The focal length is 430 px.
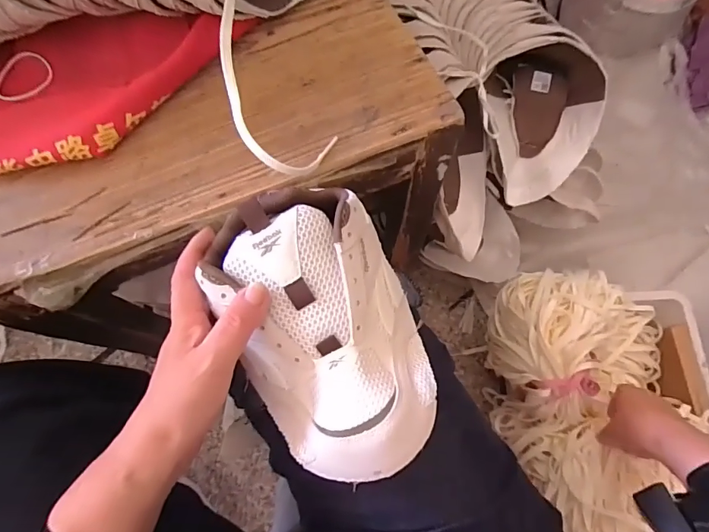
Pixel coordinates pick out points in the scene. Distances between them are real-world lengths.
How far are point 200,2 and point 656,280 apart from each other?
2.655 ft

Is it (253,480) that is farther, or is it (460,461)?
(253,480)

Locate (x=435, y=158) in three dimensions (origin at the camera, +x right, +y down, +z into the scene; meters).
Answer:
(0.078, -0.102, 0.410)

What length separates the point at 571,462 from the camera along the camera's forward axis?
20.52 inches

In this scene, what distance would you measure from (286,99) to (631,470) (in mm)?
572

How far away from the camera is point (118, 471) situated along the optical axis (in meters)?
0.257

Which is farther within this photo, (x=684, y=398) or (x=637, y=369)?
(x=637, y=369)

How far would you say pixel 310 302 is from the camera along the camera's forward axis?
30.1 cm

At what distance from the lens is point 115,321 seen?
20.32 inches

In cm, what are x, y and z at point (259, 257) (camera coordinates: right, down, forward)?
(-6.6, -0.6, 30.3)

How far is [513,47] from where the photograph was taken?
1.793 feet

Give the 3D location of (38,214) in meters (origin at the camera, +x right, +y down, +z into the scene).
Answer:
(-0.246, -0.040, 0.342)

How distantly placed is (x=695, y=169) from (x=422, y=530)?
2.871ft

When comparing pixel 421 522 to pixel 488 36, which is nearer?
pixel 421 522

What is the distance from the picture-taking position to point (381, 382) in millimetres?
289

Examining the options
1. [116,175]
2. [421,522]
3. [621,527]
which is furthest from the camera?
[621,527]

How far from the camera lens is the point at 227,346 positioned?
0.275 m

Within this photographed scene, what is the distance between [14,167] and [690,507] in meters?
0.627

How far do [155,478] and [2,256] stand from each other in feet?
0.681

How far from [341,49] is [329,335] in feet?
0.834

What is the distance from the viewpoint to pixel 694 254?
780 millimetres

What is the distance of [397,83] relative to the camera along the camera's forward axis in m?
0.371

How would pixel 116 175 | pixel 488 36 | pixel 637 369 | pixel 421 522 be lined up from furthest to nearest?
pixel 637 369
pixel 488 36
pixel 116 175
pixel 421 522
